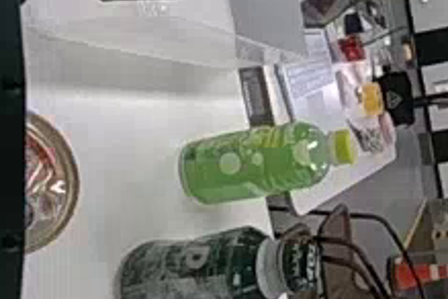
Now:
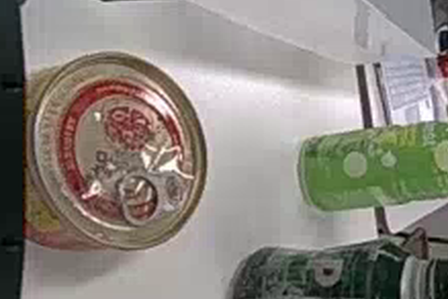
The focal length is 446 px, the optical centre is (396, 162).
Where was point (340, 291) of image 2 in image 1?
[207, 271]
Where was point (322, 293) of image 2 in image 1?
[194, 274]
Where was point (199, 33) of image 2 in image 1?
[67, 63]
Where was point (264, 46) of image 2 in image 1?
[137, 64]
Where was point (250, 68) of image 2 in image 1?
[123, 87]
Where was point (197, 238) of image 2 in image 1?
[80, 239]
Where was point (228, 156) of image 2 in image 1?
[105, 167]
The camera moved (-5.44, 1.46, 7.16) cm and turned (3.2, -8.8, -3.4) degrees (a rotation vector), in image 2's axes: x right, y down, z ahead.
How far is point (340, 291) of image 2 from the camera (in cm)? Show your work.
Match in image 1: (207, 271)
Lens distortion: small
Corrected for the turn = (207, 271) rotated by (-3.2, 8.8, 3.4) degrees = (275, 282)
Disparity in x = 275 - 340 = -65 px
Pixels from centre = 275 - 396 = -121 px
Depth = (focal length * move right - pixels from centre * move ahead) / disparity = (446 * (-5.44) - (-121) * 7.16) / (-65) = (-2426.24 - (-866.36)) / (-65) = -1559.88 / (-65) = 24.0 cm
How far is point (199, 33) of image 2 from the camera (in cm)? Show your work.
Match in image 1: (67, 63)
Lens distortion: small
Corrected for the turn = (67, 63) rotated by (-3.2, 8.8, 3.4) degrees = (170, 81)
Disparity in y = 81 - 33 = 48 px
Pixels from centre = 81 - 162 = -81 px
Depth = (focal length * move down - pixels from centre * move ahead) / disparity = (446 * 1.46 - (-81) * 7.16) / 48 = (651.16 - (-579.96)) / 48 = 1231.12 / 48 = 25.6 cm
